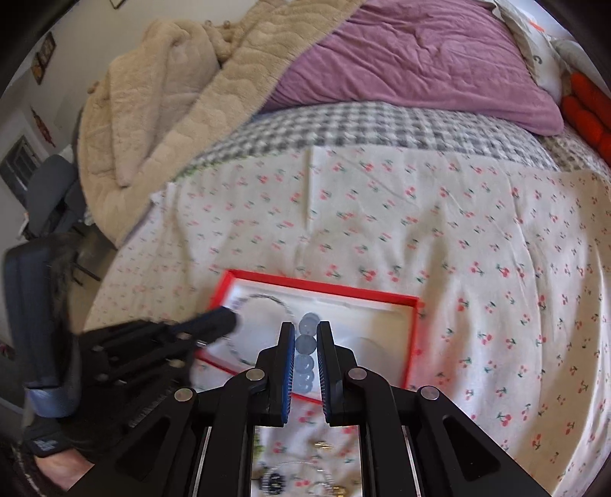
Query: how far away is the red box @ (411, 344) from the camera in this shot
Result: About 155mm.
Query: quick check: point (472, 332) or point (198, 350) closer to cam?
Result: Going with point (198, 350).
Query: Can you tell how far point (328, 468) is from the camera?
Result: Its depth is about 150mm.
